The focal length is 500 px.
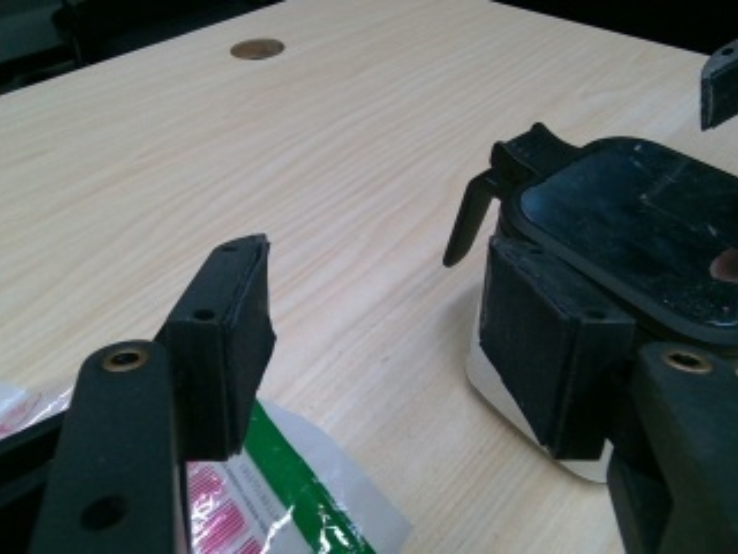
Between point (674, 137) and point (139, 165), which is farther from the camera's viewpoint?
point (674, 137)

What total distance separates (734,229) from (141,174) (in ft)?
0.991

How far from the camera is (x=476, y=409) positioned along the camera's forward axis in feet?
0.656

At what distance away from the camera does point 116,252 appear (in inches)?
10.26

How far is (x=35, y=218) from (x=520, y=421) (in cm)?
28.0

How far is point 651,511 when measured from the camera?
66 mm

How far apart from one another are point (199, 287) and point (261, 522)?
0.254 feet

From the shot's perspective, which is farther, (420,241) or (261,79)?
(261,79)

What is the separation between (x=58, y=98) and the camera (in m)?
0.384

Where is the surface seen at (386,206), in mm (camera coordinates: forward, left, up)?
(290, -10, 41)

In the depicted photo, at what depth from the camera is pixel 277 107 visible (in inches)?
14.73

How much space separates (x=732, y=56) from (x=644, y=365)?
0.132 metres

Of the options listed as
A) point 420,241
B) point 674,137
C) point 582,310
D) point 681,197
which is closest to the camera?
point 582,310

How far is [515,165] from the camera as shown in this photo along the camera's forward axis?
0.165 metres

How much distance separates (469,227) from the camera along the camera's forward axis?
0.677 feet

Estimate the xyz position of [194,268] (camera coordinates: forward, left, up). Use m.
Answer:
(0.252, 0.089, 0.004)

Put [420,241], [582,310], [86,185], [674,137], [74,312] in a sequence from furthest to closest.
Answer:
1. [674,137]
2. [86,185]
3. [420,241]
4. [74,312]
5. [582,310]

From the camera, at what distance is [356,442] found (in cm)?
18.9

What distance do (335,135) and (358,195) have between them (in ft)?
0.236

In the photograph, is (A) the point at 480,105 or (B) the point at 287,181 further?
(A) the point at 480,105

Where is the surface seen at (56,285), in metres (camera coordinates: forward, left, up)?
(0.243, 0.157, -0.004)

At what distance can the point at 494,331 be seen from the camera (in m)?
0.105

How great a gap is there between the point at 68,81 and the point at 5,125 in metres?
0.075
